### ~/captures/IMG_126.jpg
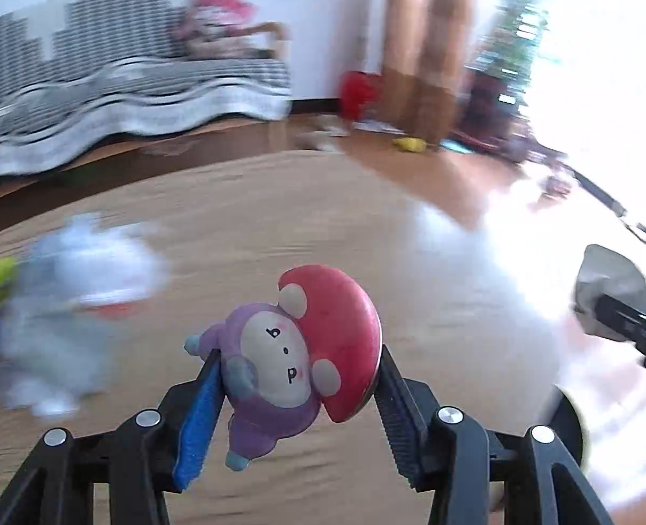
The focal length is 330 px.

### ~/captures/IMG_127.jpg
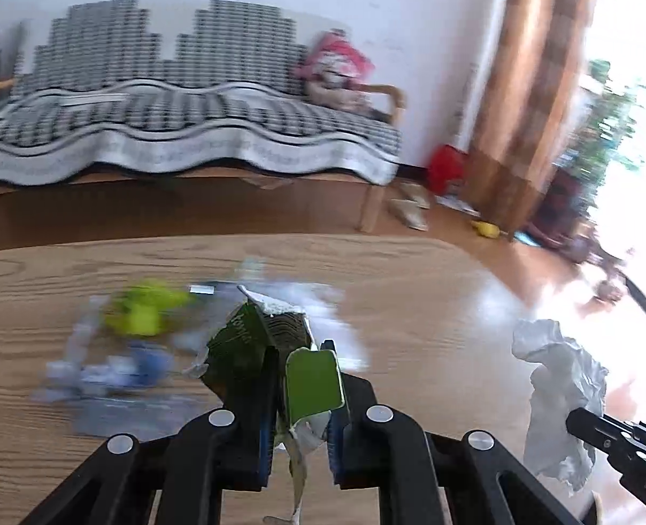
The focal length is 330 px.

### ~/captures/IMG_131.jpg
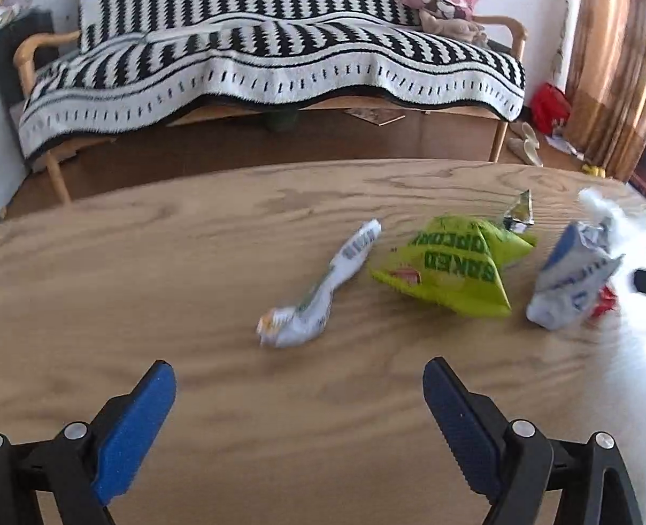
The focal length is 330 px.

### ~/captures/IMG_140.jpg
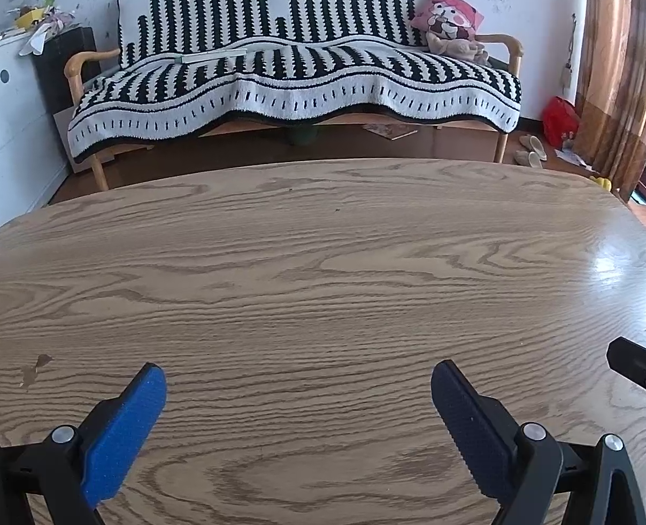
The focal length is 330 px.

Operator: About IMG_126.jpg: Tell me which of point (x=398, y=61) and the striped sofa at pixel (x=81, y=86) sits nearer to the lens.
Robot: the striped sofa at pixel (x=81, y=86)
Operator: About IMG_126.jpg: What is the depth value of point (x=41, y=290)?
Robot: approximately 0.214 metres
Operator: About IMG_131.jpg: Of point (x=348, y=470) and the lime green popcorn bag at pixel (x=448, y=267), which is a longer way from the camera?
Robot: the lime green popcorn bag at pixel (x=448, y=267)
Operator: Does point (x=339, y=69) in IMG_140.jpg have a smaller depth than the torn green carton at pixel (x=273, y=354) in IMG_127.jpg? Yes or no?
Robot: no
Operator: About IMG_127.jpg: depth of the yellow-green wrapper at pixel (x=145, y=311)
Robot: approximately 0.260 metres
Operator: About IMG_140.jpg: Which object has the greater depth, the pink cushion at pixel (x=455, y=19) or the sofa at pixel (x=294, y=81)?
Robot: the pink cushion
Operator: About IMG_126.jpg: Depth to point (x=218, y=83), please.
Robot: approximately 0.941 metres
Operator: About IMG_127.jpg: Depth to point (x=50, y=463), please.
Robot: approximately 0.152 metres
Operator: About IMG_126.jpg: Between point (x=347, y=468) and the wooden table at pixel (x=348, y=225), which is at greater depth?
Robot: the wooden table at pixel (x=348, y=225)
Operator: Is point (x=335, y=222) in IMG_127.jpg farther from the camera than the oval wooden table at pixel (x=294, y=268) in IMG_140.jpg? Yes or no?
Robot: yes
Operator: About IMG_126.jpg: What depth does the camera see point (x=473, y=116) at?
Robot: approximately 2.125 metres
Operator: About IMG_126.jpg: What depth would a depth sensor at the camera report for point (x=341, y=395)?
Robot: approximately 0.093 metres
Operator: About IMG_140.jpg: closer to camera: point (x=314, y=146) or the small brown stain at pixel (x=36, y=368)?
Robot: the small brown stain at pixel (x=36, y=368)
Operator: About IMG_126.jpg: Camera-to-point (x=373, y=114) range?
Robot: approximately 2.174 metres
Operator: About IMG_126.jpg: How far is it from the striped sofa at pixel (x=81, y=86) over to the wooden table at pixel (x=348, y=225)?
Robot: approximately 1.094 metres
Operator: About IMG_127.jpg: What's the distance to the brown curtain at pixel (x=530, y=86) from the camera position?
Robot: approximately 1.585 metres
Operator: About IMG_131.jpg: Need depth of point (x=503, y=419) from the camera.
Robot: approximately 0.073 metres
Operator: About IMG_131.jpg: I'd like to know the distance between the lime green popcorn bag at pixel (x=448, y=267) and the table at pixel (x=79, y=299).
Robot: approximately 0.230 metres
